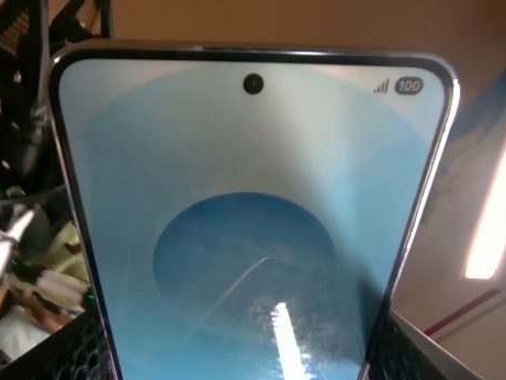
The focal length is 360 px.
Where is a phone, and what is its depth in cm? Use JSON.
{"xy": [248, 157], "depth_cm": 6.4}
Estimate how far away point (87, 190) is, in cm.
6.8
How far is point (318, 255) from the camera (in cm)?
7.4
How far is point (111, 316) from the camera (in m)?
0.081
